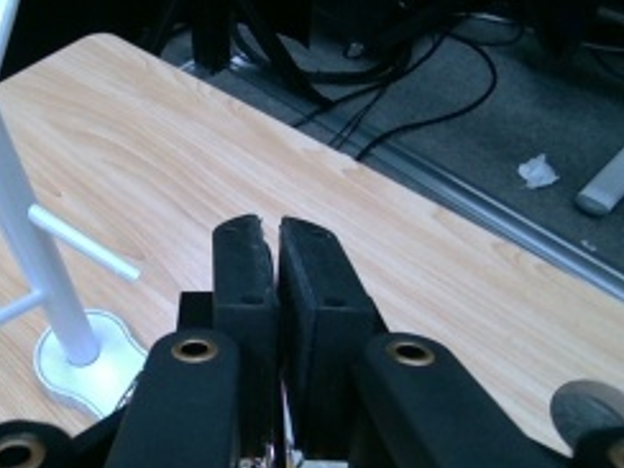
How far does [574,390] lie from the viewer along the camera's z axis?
339 mm

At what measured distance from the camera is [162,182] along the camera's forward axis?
16.70 inches

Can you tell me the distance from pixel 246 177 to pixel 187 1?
120.4 centimetres

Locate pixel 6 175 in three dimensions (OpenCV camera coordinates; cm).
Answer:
(-11.9, -2.3, 20.1)

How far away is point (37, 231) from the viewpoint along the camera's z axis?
0.740ft

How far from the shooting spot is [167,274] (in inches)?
14.53

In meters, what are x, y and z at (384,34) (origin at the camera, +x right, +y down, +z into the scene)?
(0.193, -0.549, 1.590)

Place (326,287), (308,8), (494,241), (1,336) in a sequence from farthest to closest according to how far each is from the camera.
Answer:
1. (308,8)
2. (494,241)
3. (1,336)
4. (326,287)

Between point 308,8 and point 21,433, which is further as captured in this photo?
point 308,8

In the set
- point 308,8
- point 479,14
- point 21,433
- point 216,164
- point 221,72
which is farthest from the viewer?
point 479,14

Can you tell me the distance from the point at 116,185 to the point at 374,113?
1175mm

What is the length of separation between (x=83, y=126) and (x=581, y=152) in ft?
4.238

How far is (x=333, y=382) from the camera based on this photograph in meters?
0.081

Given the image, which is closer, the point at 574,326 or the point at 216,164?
the point at 574,326

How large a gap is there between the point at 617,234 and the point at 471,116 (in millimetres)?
450

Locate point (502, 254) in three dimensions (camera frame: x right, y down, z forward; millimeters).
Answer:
(124, 14, 394)

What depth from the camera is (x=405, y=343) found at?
0.077 metres

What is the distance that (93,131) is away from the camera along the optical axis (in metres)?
0.462

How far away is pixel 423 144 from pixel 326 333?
1.414m

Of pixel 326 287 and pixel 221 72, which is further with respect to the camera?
pixel 221 72

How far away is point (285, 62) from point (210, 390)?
1503 mm

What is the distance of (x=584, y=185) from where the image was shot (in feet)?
4.497

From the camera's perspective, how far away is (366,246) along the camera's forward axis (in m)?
0.393
